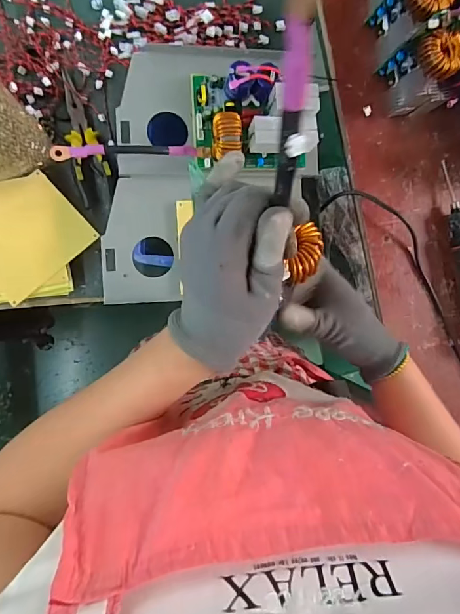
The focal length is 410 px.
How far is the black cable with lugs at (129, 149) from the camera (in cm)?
51.2
